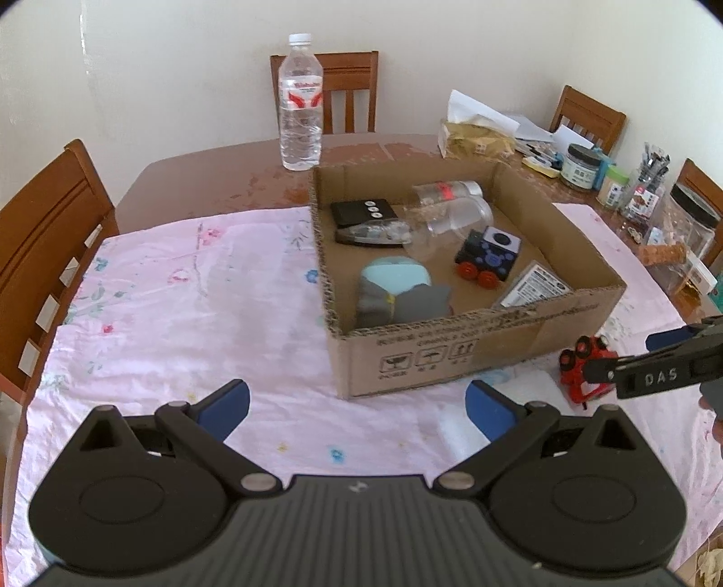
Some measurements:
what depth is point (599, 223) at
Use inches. 17.0 inches
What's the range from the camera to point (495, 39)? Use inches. 38.4 inches
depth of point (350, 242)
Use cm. 33.4 centimetres
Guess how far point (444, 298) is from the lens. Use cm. 24.2 centimetres
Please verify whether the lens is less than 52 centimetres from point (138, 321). yes
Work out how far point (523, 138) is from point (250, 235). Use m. 1.104 metres
